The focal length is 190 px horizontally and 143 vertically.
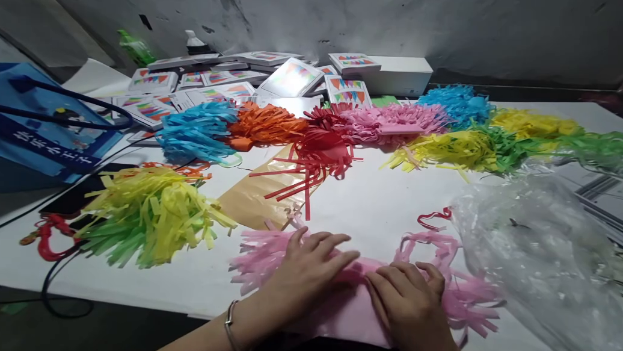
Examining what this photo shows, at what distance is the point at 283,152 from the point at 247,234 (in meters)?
0.268

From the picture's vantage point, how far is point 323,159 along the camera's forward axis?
0.482m

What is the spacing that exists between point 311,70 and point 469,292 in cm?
86.0

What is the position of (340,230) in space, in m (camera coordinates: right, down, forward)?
(0.056, 0.134, 0.365)

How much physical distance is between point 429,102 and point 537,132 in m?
0.322

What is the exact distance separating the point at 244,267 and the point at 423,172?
0.445 metres

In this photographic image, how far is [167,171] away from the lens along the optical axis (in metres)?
0.409

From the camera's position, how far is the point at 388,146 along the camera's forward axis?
0.508 metres

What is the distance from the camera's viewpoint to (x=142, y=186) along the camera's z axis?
38.3 cm

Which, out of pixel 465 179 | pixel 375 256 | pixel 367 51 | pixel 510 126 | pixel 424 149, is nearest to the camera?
pixel 375 256

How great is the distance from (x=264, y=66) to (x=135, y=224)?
28.71 inches

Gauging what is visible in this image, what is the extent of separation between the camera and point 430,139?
448 millimetres

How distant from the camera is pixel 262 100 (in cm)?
62.5

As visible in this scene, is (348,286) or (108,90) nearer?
(348,286)

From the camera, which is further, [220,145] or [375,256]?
[220,145]

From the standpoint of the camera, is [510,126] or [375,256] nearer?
[375,256]

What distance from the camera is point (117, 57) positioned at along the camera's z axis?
1071mm

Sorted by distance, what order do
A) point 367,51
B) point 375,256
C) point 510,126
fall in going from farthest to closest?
point 367,51, point 510,126, point 375,256

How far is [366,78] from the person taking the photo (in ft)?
2.283

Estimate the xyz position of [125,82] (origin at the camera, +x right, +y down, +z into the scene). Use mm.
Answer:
(-749, -507, 835)

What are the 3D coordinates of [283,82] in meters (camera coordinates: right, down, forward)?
(-0.096, -0.440, 0.660)

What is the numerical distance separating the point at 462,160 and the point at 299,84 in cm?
62.1

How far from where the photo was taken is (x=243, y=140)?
0.547m
